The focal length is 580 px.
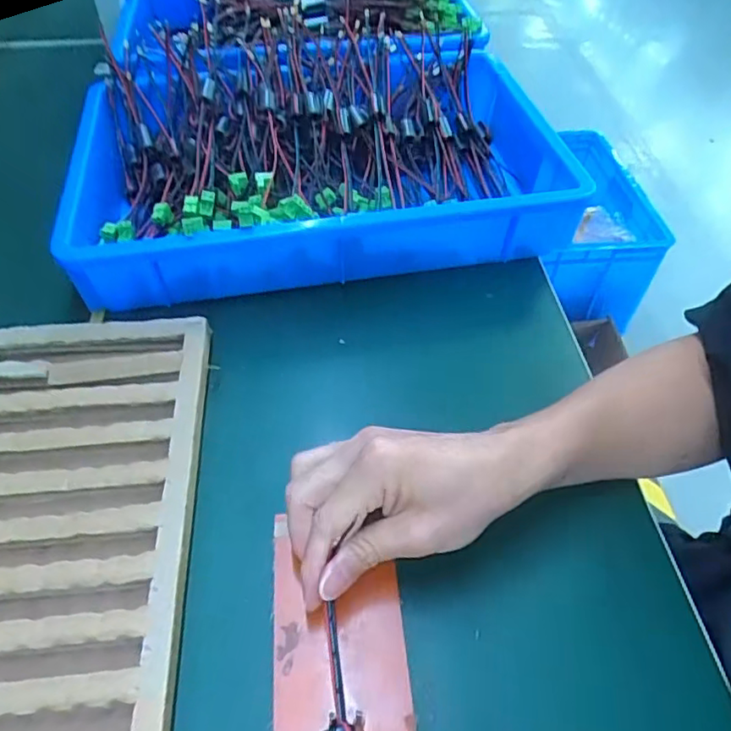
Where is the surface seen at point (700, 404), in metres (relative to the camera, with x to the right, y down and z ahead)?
(0.215, 0.025, 0.376)

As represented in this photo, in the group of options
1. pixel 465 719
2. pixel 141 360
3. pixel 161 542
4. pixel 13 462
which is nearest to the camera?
pixel 465 719

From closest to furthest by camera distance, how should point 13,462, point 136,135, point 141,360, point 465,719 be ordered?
point 465,719, point 13,462, point 141,360, point 136,135

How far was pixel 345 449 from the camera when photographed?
33.6 cm

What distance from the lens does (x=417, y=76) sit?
0.66m

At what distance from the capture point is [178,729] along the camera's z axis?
1.006 feet

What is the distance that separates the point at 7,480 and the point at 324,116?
0.43 m

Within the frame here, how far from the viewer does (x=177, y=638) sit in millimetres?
316

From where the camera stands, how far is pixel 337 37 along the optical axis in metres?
0.66

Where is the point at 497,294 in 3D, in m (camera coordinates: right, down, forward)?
(0.115, -0.062, 0.509)

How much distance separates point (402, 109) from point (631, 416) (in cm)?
45.7

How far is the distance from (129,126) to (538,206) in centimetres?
43.2

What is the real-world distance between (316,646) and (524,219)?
0.36m

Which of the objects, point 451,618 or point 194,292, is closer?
point 451,618

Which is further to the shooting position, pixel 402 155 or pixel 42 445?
pixel 402 155

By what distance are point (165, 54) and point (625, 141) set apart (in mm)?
1873

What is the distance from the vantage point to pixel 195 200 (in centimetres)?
49.6

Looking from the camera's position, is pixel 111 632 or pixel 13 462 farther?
pixel 13 462

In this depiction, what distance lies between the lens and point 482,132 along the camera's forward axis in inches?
25.67

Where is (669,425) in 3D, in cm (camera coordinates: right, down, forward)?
(19.2, 3.8, 36.9)

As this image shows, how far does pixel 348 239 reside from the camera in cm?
47.6

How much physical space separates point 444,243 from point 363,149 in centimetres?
17.0

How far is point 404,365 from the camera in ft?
1.59
